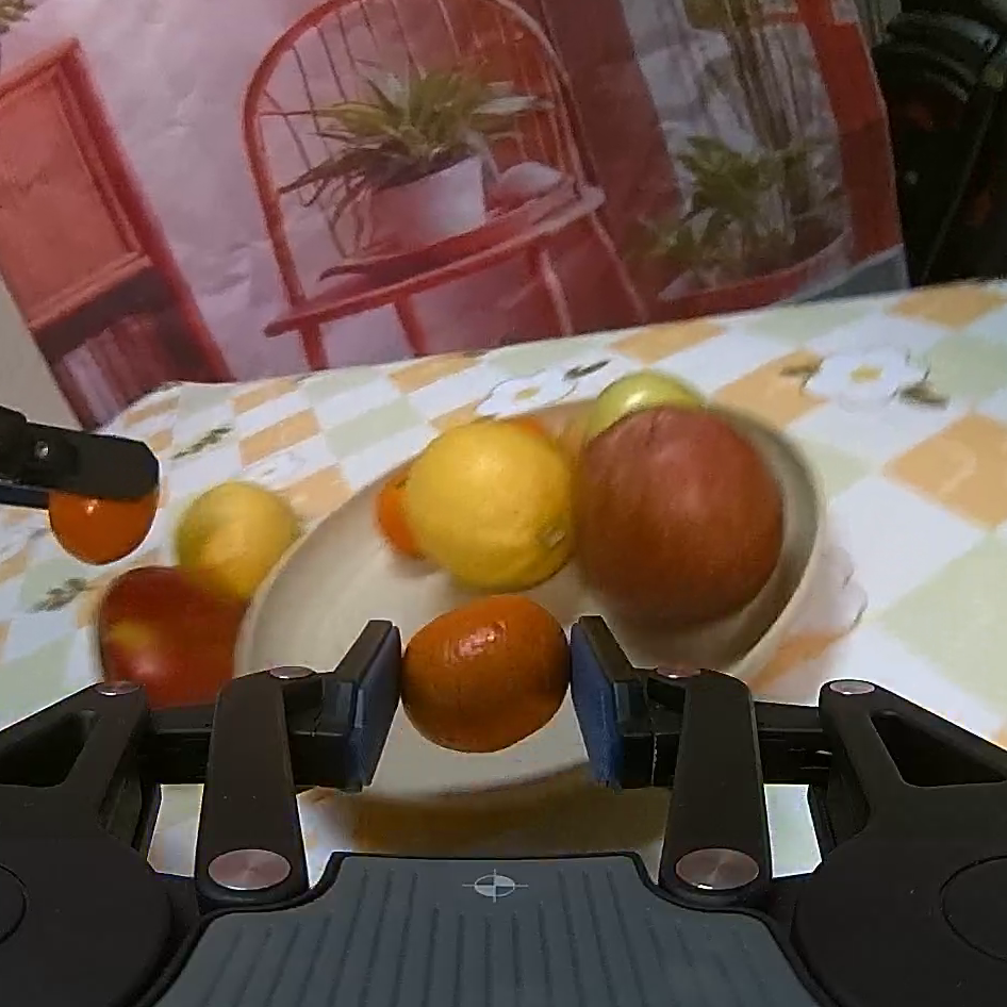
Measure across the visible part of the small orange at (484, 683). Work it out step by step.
True size ≈ 2.7 cm
Opposite edges: (484, 598), (484, 754)
Size in pixels = 754 − 598 = 156 px
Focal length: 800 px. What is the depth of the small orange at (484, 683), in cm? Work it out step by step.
Distance from the camera = focal length × true size / size in pixels = 800 × 2.7 / 156 = 13.8 cm
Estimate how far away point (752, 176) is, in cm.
103.9
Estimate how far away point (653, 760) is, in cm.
9.5
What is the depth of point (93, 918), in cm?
4.7
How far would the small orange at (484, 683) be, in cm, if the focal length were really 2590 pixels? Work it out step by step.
Distance from the camera = focal length × true size / size in pixels = 2590 × 2.7 / 156 = 44.8 cm
